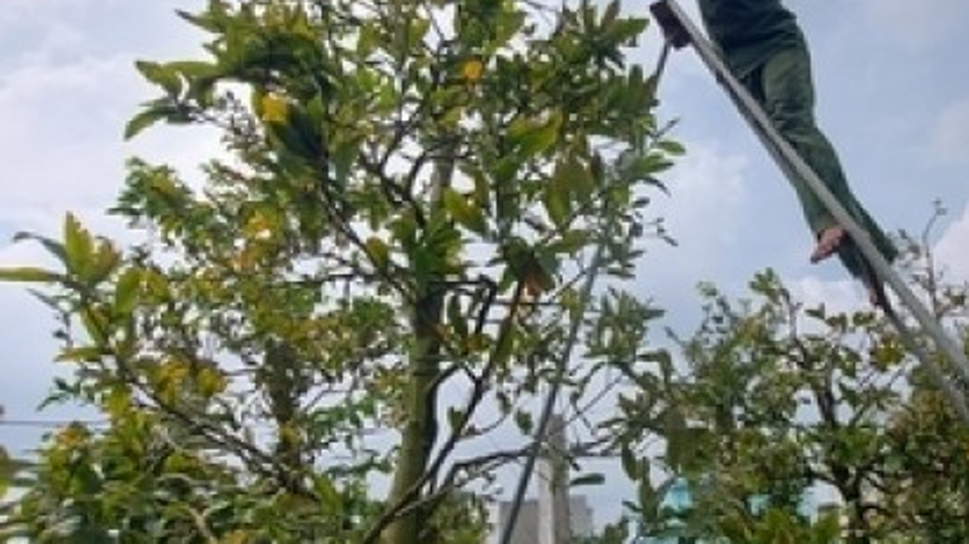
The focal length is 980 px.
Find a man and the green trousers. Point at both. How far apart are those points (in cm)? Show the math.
Man: pixel (752, 34), depth ≈ 376.0 cm
Green trousers: pixel (811, 145), depth ≈ 326.3 cm
Gap in the image plane ≈ 46.9 cm
Depth gap = 376.0 - 326.3 = 49.7 cm
Total distance = √(gap in the image plane² + depth gap²) = √(46.9² + 49.7²) = 68.3 cm
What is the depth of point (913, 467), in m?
2.88
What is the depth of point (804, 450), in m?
3.14
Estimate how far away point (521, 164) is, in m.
1.87
